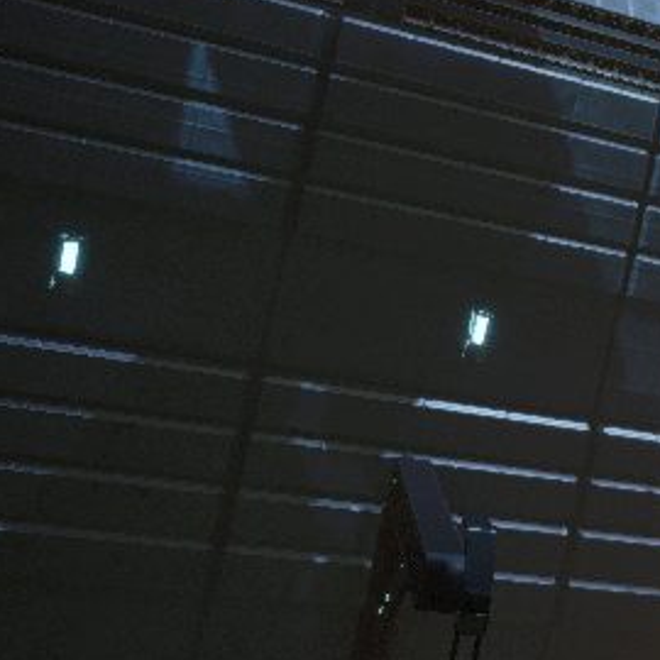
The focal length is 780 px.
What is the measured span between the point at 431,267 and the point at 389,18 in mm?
4317

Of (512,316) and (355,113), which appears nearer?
(355,113)

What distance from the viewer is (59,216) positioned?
43.0 feet

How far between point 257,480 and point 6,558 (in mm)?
3786

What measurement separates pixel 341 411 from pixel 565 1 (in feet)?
26.8

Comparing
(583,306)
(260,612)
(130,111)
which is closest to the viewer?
(130,111)

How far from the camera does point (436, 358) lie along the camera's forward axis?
1372cm

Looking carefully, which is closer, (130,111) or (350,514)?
(130,111)

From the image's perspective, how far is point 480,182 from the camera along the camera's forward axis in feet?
42.3

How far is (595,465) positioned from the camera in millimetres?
14002

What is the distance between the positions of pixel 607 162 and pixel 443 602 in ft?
24.6

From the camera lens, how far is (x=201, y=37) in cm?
1254

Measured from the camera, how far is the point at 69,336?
13.7 meters

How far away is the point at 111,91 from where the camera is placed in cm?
1250

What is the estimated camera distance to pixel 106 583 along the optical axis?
14.1 meters

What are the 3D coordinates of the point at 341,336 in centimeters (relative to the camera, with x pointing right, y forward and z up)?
(28, 1359, -3)

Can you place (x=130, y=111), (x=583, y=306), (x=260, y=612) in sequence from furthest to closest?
(x=260, y=612) > (x=583, y=306) > (x=130, y=111)

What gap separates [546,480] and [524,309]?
3.06 metres

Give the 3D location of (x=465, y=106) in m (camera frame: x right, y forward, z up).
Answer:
(2.29, 12.68, 3.79)

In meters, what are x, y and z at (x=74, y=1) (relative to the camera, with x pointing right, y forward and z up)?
(-3.78, 12.27, 5.05)

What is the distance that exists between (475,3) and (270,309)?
20.9 feet

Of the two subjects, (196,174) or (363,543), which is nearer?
(196,174)

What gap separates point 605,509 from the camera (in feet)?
46.5
